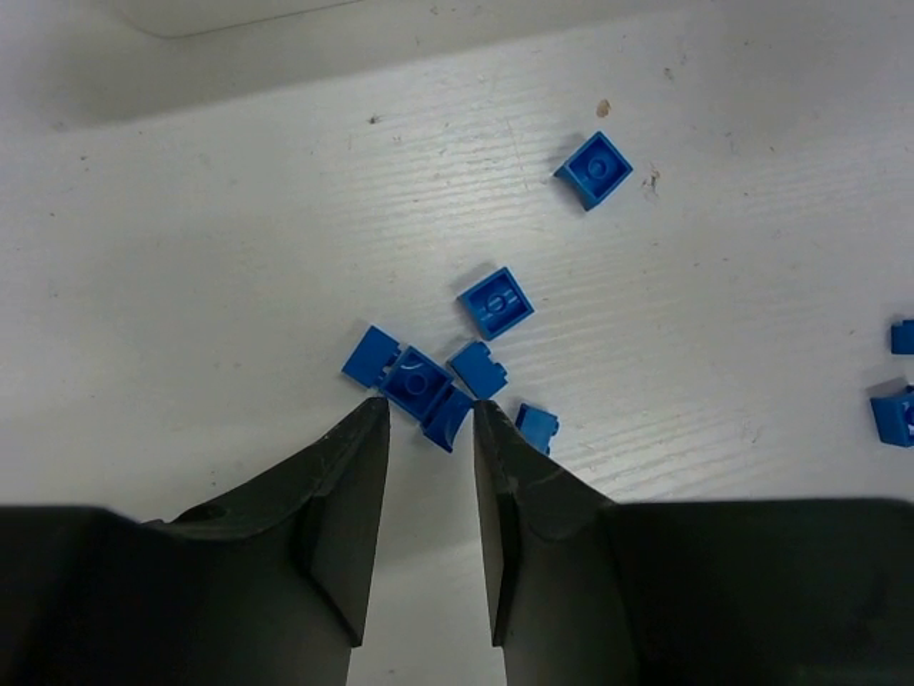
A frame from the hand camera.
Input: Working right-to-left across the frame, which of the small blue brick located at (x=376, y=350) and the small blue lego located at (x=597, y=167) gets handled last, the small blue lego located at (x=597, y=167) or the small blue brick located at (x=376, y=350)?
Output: the small blue brick
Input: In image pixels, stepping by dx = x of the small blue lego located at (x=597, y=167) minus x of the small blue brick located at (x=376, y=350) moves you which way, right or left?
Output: right
